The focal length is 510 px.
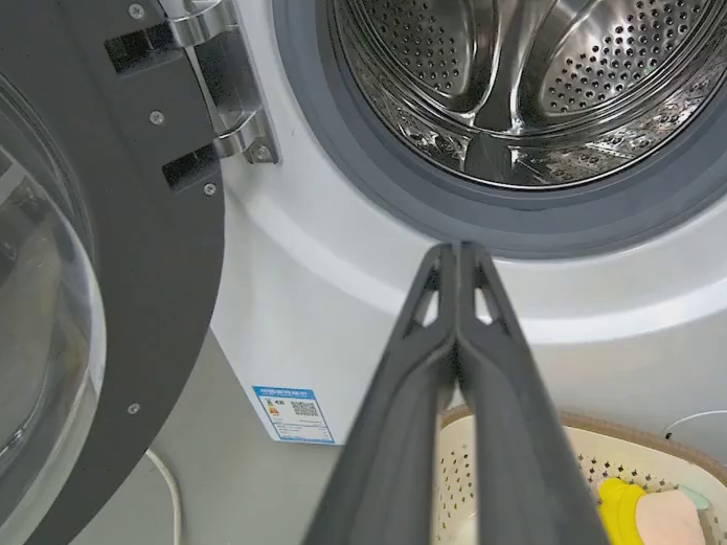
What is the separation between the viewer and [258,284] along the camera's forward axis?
47.2 cm

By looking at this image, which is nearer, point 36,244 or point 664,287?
point 36,244

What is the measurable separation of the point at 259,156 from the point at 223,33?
0.091 metres

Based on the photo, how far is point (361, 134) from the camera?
382 mm

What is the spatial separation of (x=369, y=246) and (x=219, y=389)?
438 millimetres

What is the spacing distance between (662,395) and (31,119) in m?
0.506

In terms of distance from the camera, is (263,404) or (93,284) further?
(263,404)

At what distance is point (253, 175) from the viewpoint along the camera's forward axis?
41.1 cm

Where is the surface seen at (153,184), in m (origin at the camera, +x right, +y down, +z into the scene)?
(-0.123, -0.053, 0.327)

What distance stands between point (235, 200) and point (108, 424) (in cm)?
17.0

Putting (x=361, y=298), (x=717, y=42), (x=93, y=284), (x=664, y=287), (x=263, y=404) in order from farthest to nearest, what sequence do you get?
(x=263, y=404) → (x=361, y=298) → (x=664, y=287) → (x=717, y=42) → (x=93, y=284)

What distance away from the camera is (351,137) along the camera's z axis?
370mm

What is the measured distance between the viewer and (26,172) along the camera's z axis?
284 millimetres

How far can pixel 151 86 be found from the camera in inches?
11.99

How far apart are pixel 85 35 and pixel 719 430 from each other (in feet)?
1.936

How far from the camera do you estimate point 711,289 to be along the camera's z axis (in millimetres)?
364

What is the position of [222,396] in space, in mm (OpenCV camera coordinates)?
(-190, 169, 768)

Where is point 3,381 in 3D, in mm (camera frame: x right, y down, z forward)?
(-205, 62, 340)

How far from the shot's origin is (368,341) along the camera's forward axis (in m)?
0.491

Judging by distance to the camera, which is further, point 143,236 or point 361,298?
point 361,298

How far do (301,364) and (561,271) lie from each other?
10.82 inches

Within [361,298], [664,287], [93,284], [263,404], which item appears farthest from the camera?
[263,404]

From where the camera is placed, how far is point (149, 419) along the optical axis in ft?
1.298
